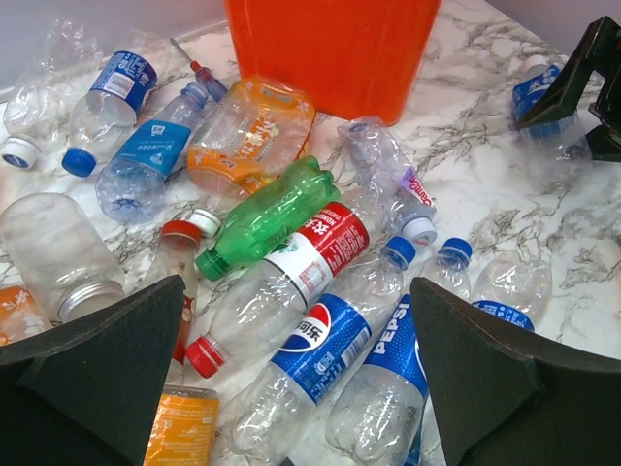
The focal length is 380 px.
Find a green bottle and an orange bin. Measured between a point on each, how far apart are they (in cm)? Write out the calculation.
Green bottle: at (264, 220), depth ≈ 36.7 cm
Orange bin: at (352, 53), depth ≈ 42.0 cm
Offset in the image plane ≈ 20.8 cm
Depth offset = 42.0 - 36.7 = 5.3 cm
Total distance = √(offset in the image plane² + depth offset²) = √(20.8² + 5.3²) = 21.5 cm
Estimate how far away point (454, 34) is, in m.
0.61
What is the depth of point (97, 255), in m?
0.35
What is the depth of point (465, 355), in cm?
9.6
